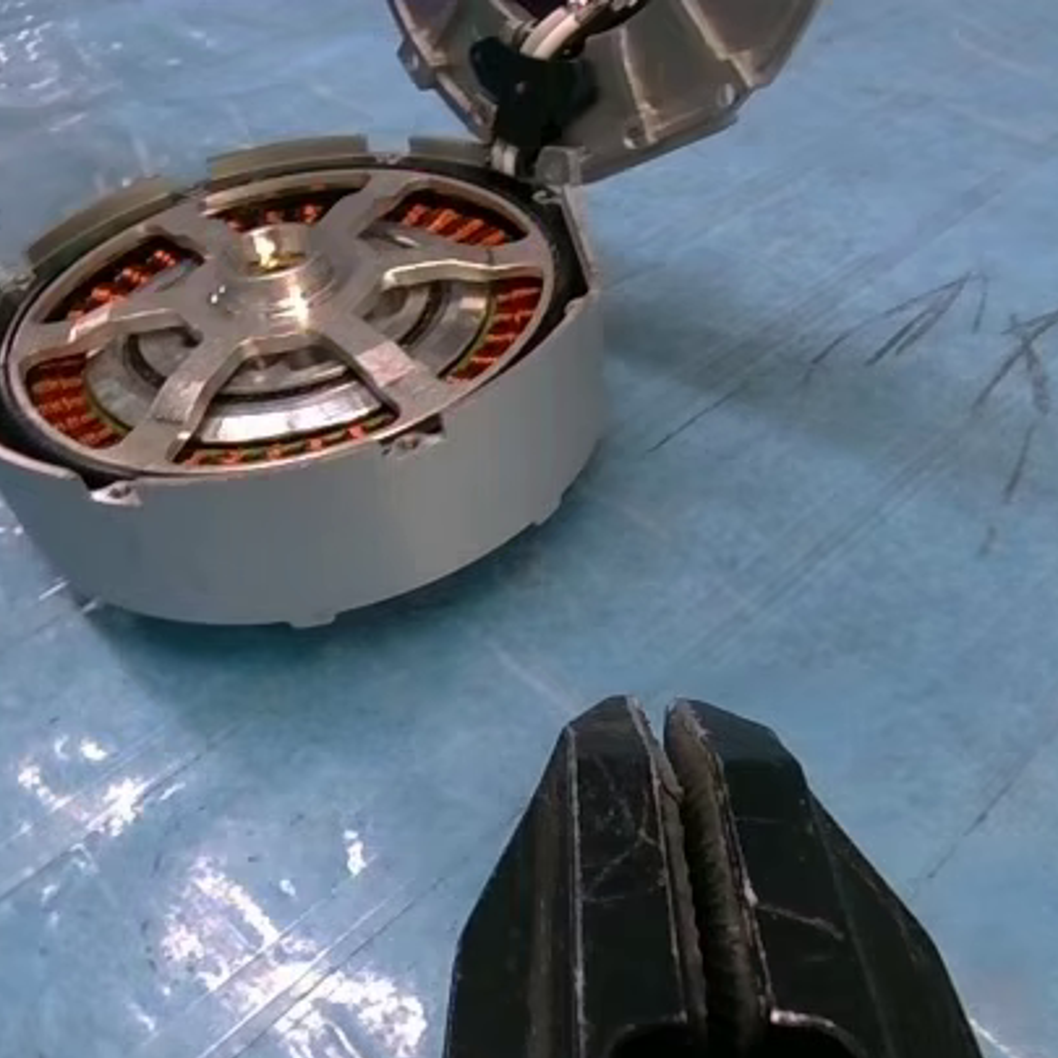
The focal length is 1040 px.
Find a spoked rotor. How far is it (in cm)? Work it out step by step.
Pixel: (272, 312)
Endpoints: (0, 371), (555, 267)
Size in pixels = √((555 - 0)² + (371 - 267)²) = 565 px
True size ≈ 8.1 cm
Depth = focal length × true size / size in pixels = 1040 × 8.1 / 565 = 14.9 cm
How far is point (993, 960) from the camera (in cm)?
10.9
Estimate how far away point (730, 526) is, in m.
0.15
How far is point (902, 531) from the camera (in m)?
0.15
